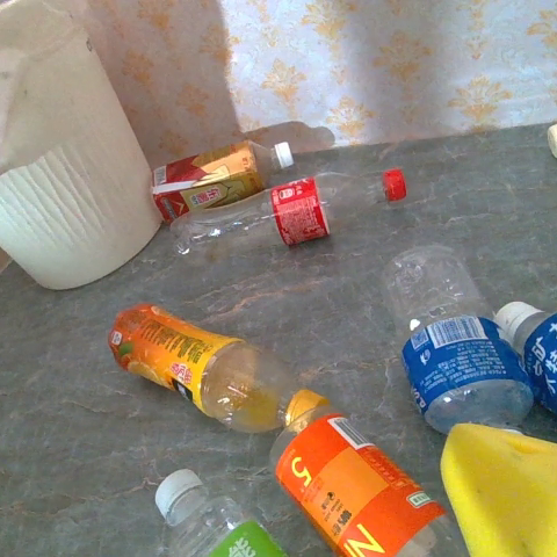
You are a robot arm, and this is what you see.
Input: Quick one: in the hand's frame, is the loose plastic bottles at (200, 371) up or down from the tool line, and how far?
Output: 13.7 cm down.
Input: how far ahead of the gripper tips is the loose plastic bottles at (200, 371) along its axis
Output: About 19.9 cm.
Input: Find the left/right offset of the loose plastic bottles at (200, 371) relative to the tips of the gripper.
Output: 1.2 cm left.
